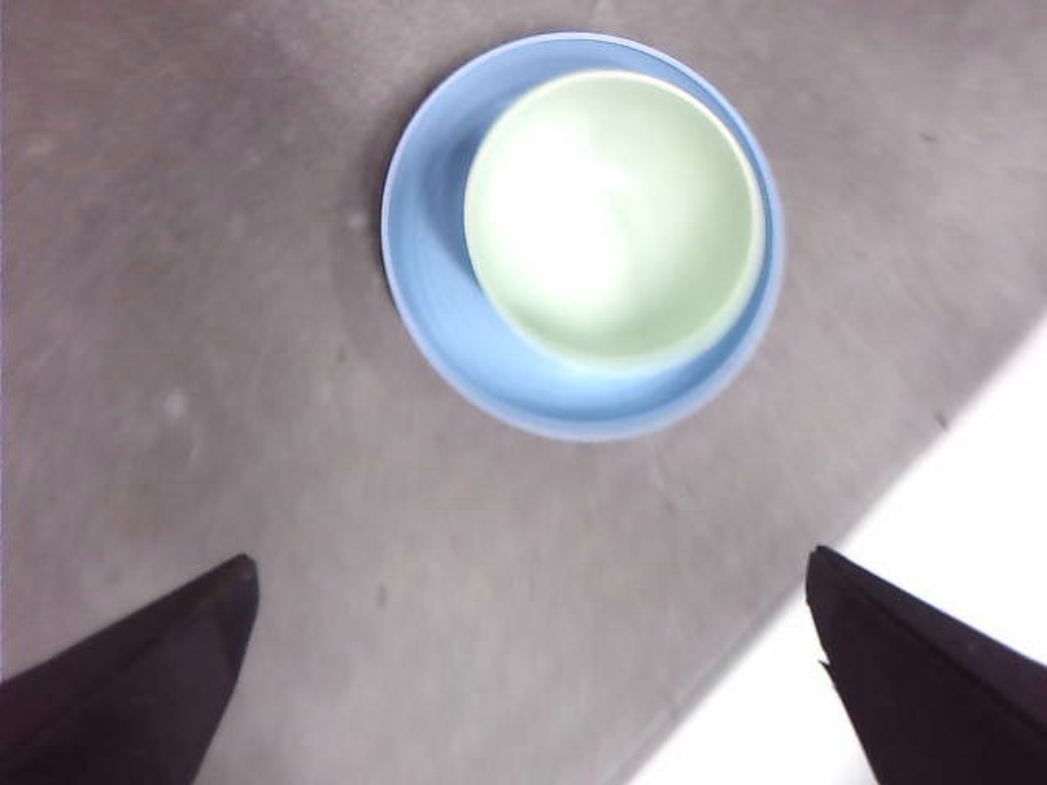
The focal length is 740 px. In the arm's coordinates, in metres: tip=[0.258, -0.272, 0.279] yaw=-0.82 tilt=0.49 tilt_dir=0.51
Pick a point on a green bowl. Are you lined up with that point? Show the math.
Green bowl: pixel (615, 205)
Where the gripper would land: (475, 511)
Offset right in the picture ≈ 0.073 m
Offset up in the picture ≈ 0.160 m
Picture right, in the arm's axes = (cos(yaw), sin(yaw)) = (cos(-0.82), sin(-0.82)) = (0.682, -0.731)
Picture up, in the arm's axes = (-sin(yaw), cos(yaw)) = (0.731, 0.682)
Move = offset right × picture right + offset up × picture up = 0.073 × (0.682, -0.731) + 0.160 × (0.731, 0.682) = (0.167, 0.056) m
Target = tip + move = (0.258, -0.272) + (0.167, 0.056) = (0.425, -0.216) m
Length of the move = √(0.167² + 0.056²) = 0.176 m
Lined up (within 0.02 m)? 0.176 ≥ 0.02, so no
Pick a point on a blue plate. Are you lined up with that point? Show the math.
Blue plate: pixel (547, 396)
Where the gripper would land: (475, 511)
Offset right in the picture ≈ 0.036 m
Offset up in the picture ≈ 0.058 m
Picture right, in the arm's axes = (cos(yaw), sin(yaw)) = (cos(-0.82), sin(-0.82)) = (0.682, -0.731)
Picture up, in the arm's axes = (-sin(yaw), cos(yaw)) = (0.731, 0.682)
Move = offset right × picture right + offset up × picture up = 0.036 × (0.682, -0.731) + 0.058 × (0.731, 0.682) = (0.067, 0.013) m
Target = tip + move = (0.258, -0.272) + (0.067, 0.013) = (0.325, -0.259) m
Length of the move = √(0.067² + 0.013²) = 0.068 m
Lined up (within 0.02 m)? 0.068 ≥ 0.02, so no
